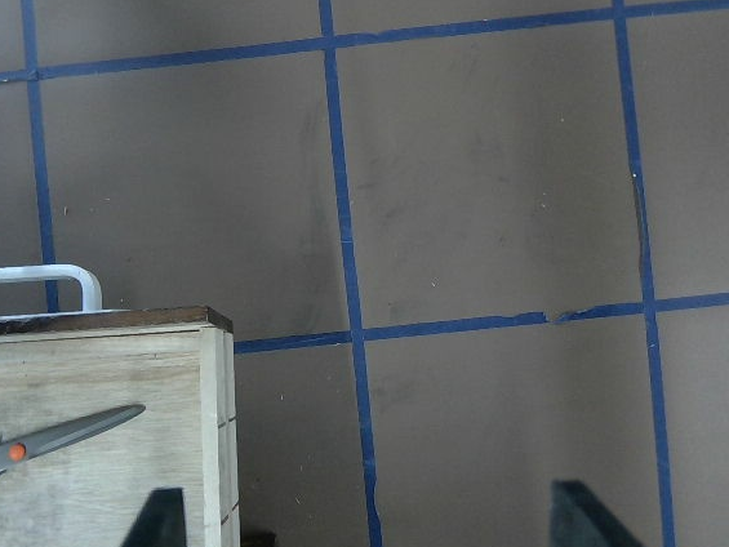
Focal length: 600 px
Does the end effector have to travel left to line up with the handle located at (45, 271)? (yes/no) Yes
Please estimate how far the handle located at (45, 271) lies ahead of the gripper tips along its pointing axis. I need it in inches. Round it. 8 in
